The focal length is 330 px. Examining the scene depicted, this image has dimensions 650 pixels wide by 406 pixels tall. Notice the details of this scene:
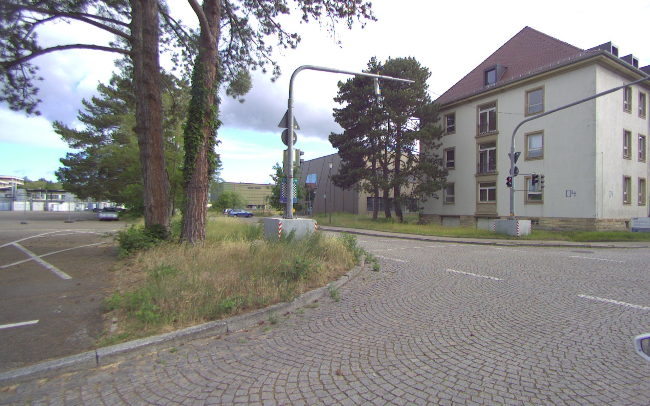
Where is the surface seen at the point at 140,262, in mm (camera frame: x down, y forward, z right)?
(1186, 7261, -4080)

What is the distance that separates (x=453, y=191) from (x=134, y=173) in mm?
36731

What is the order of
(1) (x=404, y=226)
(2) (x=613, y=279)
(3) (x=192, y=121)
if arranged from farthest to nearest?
(1) (x=404, y=226) > (3) (x=192, y=121) > (2) (x=613, y=279)

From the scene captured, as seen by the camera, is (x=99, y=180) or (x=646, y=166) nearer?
(x=646, y=166)

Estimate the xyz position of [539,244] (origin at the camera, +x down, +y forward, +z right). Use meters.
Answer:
(1.69, 15.03, 9.55)

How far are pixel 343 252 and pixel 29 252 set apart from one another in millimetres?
8185

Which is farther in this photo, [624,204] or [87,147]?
[87,147]

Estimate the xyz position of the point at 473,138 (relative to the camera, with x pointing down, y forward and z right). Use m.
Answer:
(-6.13, 31.79, 13.96)

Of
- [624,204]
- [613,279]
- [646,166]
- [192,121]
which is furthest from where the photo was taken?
[646,166]

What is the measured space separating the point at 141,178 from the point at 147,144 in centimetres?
101

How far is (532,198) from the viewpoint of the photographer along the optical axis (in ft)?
89.5

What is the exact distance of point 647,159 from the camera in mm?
28848

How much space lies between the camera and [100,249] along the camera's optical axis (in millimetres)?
9482

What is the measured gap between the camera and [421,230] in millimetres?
20755

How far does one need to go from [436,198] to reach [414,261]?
91.4ft

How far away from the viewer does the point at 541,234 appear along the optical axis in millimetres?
18323

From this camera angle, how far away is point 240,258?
7.73 meters

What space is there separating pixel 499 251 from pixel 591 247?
512cm

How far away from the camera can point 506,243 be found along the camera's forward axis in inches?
586

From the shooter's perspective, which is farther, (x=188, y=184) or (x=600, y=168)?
(x=600, y=168)

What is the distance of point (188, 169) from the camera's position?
948 cm

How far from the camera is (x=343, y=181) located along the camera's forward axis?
111 feet

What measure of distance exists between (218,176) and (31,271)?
110 ft
